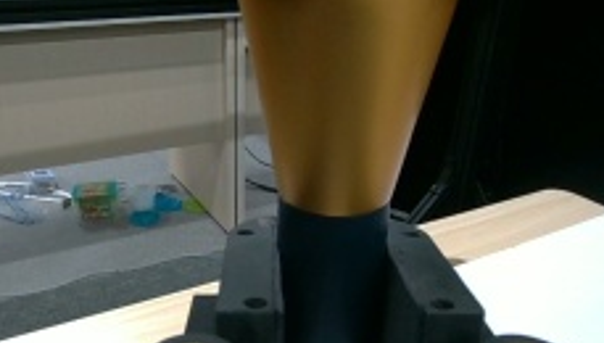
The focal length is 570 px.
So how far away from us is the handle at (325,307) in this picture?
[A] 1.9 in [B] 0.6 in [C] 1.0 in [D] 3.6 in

D

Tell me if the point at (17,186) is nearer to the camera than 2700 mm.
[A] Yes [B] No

A

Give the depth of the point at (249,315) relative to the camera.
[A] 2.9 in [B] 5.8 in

A

